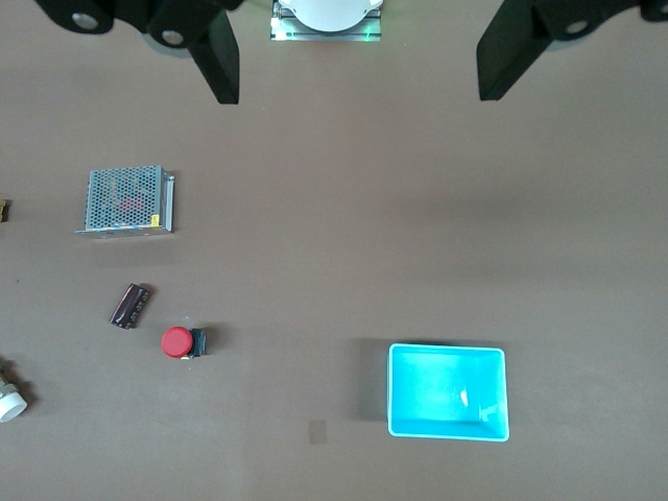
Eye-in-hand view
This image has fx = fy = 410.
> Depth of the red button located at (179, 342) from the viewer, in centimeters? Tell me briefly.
I'd estimate 50.4 cm.
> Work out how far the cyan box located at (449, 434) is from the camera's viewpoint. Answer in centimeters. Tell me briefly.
48.7 cm, roughly.
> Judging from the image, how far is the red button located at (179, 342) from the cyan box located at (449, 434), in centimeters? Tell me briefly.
My estimate is 35.1 cm.
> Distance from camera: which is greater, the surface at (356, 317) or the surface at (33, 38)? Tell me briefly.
The farther one is the surface at (33, 38).
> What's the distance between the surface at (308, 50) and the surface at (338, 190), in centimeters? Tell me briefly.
Looks like 26.9 cm.
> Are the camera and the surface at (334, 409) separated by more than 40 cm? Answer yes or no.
yes
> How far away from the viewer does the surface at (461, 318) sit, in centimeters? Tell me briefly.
58.5 cm.
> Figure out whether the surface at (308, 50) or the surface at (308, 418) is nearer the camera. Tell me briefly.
The surface at (308, 418), it seems.
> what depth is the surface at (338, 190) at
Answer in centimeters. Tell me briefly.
I'd estimate 63.7 cm.
